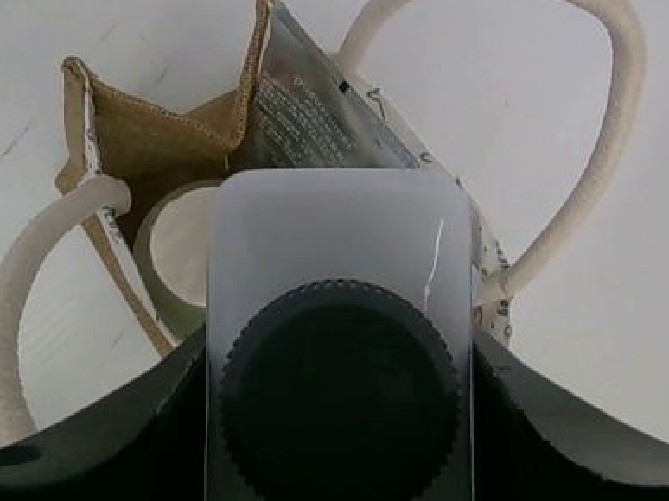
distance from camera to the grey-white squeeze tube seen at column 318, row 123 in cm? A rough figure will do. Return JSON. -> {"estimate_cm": 26}
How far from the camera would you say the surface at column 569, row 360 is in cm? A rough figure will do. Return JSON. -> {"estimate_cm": 45}
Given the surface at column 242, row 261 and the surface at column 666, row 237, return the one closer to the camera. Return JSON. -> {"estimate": "surface at column 242, row 261"}
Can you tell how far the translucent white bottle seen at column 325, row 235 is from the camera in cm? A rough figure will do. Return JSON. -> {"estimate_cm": 11}
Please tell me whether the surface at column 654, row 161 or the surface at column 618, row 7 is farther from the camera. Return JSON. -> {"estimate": "surface at column 654, row 161"}
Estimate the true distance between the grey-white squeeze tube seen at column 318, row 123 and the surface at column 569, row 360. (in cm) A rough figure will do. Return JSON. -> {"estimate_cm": 28}
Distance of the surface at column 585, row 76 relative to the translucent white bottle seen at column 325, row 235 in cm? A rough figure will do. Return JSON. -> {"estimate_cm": 43}
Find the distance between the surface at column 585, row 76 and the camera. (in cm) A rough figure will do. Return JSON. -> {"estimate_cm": 48}
